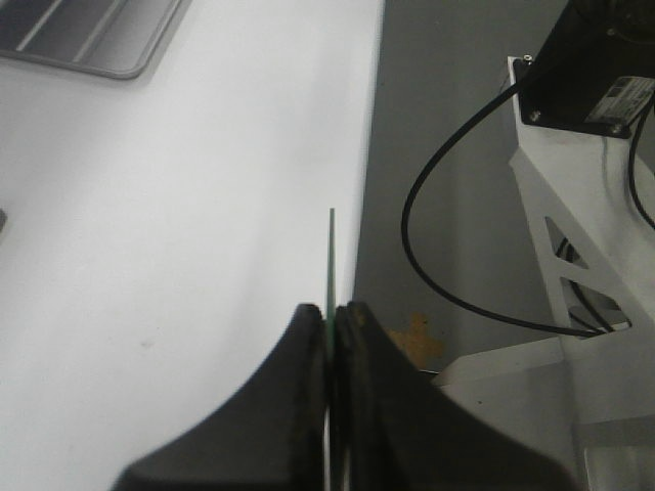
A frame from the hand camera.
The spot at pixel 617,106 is 3.4 cm above the table.
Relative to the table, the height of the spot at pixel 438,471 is 22.3 cm.
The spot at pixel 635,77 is 6.4 cm above the table.
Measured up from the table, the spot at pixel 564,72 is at 4.9 cm.
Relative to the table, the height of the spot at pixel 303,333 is 17.9 cm.
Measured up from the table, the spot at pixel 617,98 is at 4.2 cm.
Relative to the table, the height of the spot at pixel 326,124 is 0.0 cm.
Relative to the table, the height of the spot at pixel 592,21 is 9.2 cm.
